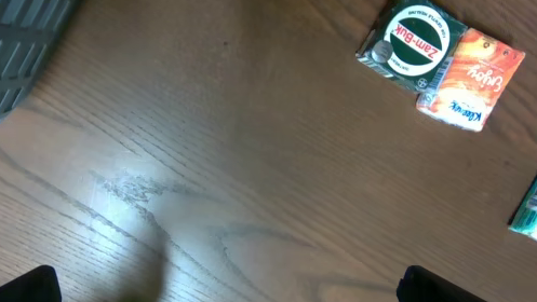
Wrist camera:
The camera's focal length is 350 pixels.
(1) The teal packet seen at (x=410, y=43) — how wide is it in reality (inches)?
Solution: approx. 2.8 in
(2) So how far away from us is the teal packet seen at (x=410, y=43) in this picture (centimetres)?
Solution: approx. 28.8 cm
